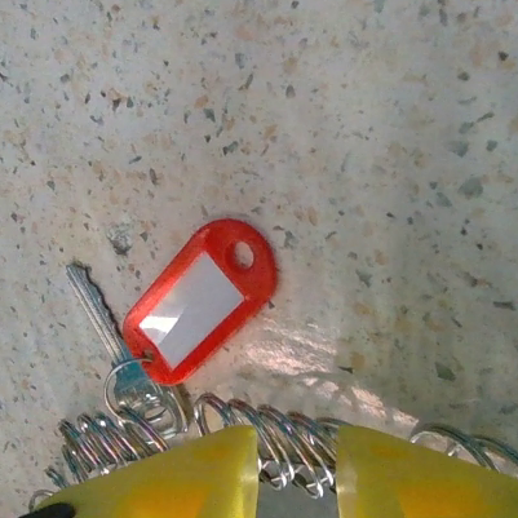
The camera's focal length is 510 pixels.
[INFO] breadth of the red oval plastic key tag located at <218, 282> (cm): 2
[INFO] camera-to-red oval plastic key tag located at <218, 282> distance (cm): 11
